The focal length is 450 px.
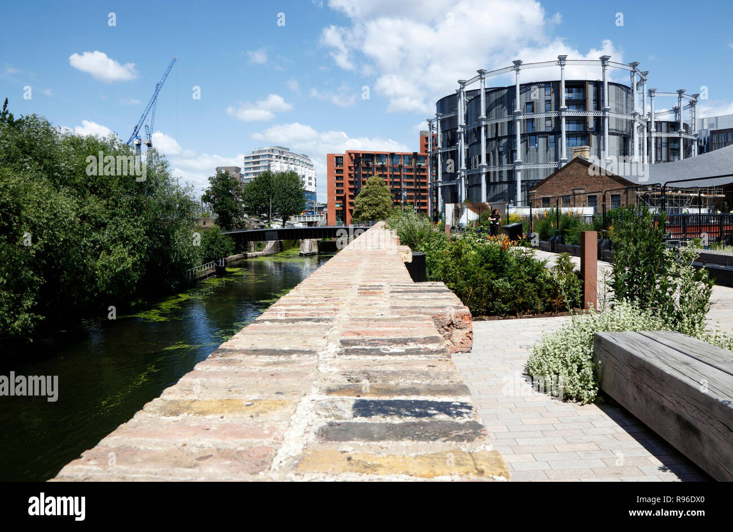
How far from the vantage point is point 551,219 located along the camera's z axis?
22781 millimetres

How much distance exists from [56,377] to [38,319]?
418 centimetres

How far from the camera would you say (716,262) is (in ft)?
38.3

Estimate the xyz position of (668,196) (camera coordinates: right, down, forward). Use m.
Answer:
(19.74, -4.53, 29.38)

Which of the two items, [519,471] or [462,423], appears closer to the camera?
[462,423]

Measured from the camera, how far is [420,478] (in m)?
1.32

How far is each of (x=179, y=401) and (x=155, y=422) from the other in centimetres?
19

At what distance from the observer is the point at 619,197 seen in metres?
33.7

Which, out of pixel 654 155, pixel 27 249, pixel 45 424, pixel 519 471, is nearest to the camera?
pixel 519 471

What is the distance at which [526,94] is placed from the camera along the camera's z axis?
59.0 meters

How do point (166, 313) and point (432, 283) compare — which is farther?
point (166, 313)

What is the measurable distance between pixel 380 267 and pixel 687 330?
12.7ft

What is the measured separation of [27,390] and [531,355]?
15027mm

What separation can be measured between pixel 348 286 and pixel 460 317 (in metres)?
1.31

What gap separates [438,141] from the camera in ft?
247

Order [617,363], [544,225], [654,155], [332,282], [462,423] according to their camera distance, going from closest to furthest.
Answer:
1. [462,423]
2. [617,363]
3. [332,282]
4. [544,225]
5. [654,155]

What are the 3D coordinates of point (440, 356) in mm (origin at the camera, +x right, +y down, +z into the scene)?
(384, 467, 2328)

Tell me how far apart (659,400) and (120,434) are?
382 cm

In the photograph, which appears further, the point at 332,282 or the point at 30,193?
the point at 30,193

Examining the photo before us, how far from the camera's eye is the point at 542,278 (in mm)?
9016

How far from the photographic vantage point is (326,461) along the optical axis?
1.42m

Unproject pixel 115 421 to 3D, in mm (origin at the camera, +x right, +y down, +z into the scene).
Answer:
(-6398, 3950, 11445)

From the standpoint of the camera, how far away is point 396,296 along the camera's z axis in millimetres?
4156
